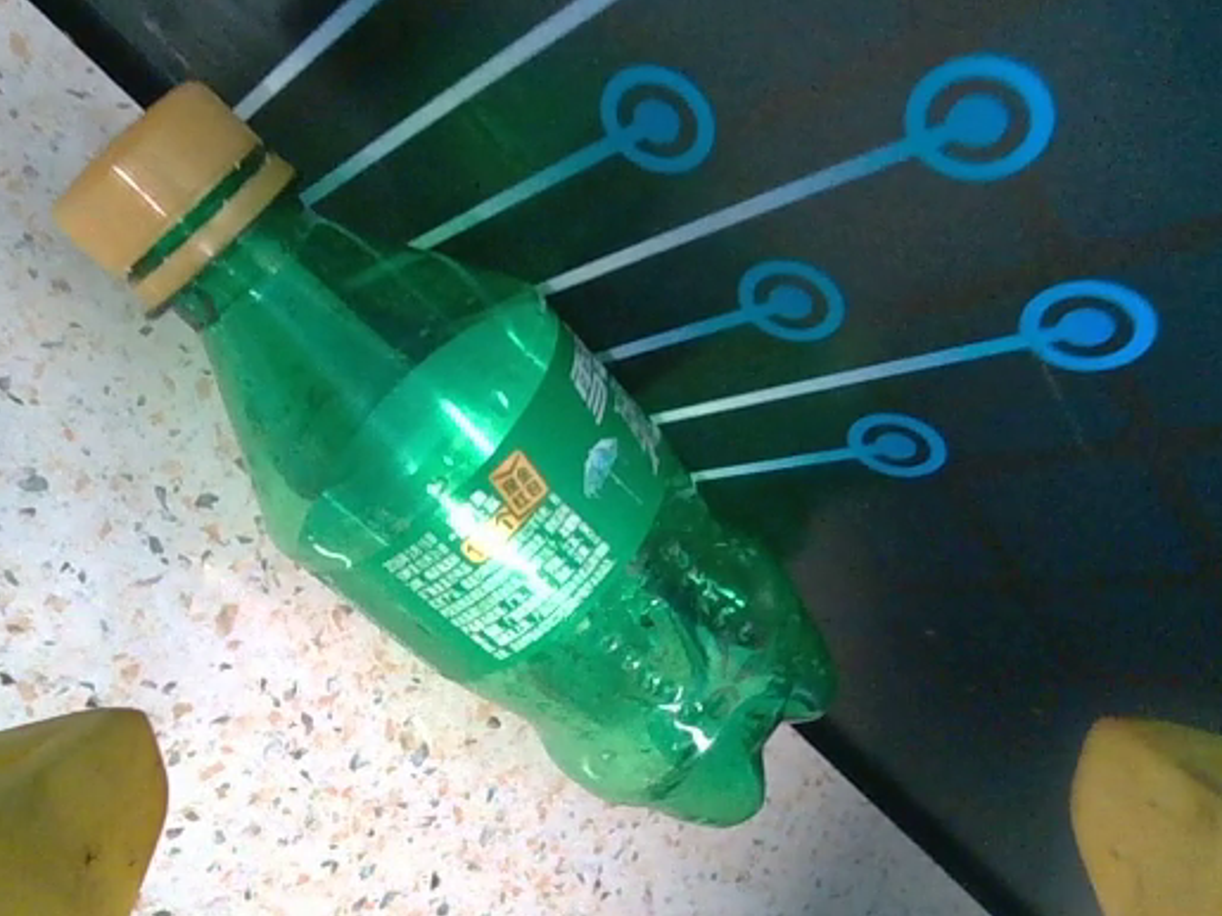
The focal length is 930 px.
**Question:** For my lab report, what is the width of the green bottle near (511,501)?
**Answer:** Around 5.6 centimetres

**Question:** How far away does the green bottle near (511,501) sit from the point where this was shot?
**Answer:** Around 14.0 centimetres

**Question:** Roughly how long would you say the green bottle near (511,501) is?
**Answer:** Around 15.3 centimetres

